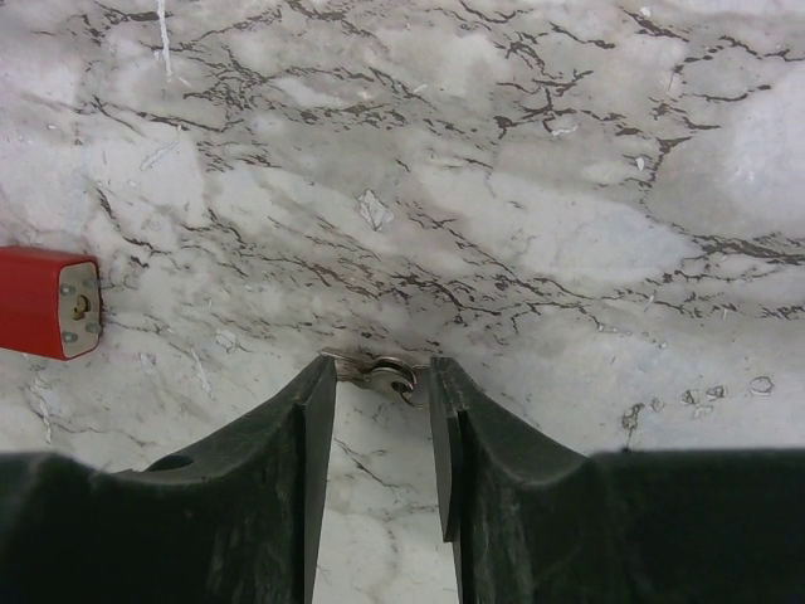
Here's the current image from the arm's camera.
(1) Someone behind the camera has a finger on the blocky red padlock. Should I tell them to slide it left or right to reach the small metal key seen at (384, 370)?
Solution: Right
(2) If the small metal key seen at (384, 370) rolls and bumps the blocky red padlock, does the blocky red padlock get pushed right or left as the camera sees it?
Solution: Left
